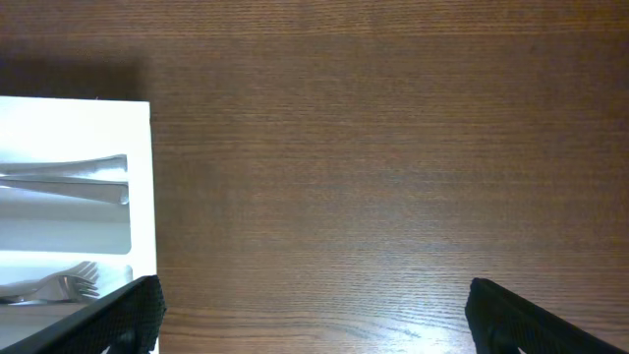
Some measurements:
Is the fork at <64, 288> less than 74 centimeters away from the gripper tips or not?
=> yep
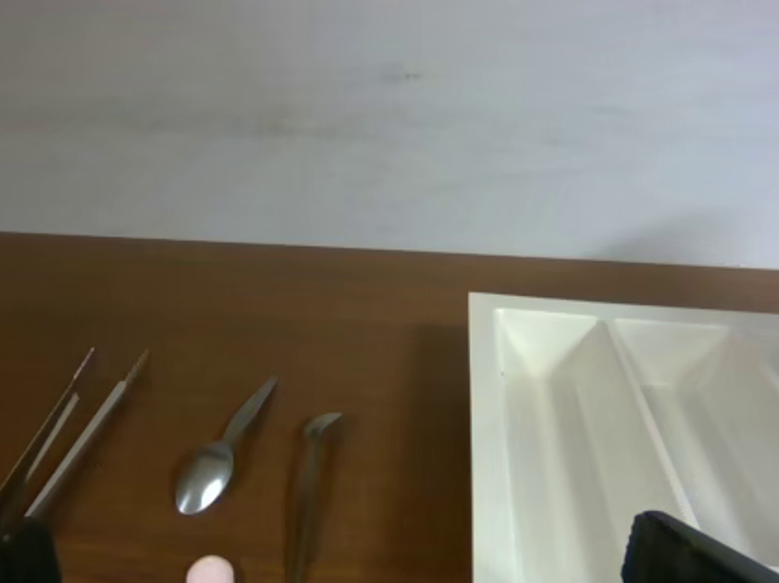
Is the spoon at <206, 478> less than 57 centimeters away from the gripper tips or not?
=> yep
